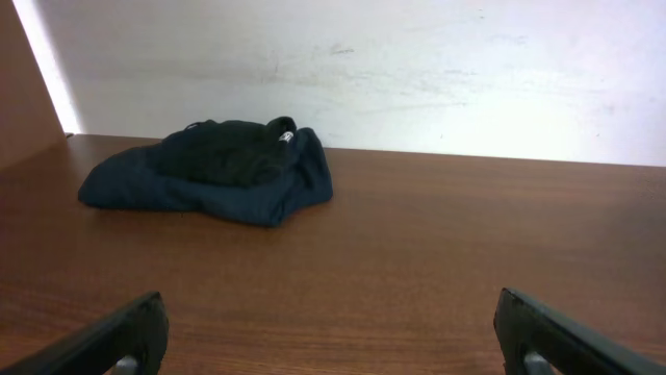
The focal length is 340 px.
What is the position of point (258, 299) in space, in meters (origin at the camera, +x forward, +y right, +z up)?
(0.311, -0.069, -0.103)

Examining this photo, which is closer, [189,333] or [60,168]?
[189,333]

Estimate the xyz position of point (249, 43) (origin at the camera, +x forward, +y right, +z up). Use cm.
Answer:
(55.4, -13.9, 23.9)

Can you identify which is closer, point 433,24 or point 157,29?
point 433,24

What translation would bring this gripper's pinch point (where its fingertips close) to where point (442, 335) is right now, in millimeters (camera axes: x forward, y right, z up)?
(187, 92, -90)

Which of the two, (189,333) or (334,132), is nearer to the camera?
(189,333)

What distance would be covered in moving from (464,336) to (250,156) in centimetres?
32.3

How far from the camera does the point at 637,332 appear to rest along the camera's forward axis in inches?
11.40

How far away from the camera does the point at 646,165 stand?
1.945ft

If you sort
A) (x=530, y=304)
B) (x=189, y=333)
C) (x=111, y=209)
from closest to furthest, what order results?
(x=530, y=304) → (x=189, y=333) → (x=111, y=209)

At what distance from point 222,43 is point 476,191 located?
1.539ft

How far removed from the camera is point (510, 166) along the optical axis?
57.8cm

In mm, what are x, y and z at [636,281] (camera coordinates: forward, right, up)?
(342, 310, -96)

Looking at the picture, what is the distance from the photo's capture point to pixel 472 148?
0.607 metres

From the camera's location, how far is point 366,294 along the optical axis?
32.1 centimetres

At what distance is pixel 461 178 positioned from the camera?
0.531 m

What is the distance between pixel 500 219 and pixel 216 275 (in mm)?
350

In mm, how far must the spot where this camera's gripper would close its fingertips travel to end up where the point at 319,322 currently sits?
213

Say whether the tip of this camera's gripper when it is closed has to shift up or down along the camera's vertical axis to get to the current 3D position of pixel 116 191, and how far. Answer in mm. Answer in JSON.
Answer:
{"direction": "up", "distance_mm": 30}

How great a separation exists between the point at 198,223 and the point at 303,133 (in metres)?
0.224

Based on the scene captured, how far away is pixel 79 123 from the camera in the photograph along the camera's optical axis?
655 mm

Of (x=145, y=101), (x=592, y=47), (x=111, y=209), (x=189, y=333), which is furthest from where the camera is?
(x=145, y=101)

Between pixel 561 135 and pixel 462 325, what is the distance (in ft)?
1.500

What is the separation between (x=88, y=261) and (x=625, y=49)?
0.774 meters

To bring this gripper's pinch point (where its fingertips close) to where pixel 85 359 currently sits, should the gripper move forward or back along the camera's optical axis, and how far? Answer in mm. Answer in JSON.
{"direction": "back", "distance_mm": 30}

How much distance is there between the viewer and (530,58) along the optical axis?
20.77 inches

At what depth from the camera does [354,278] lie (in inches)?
13.33
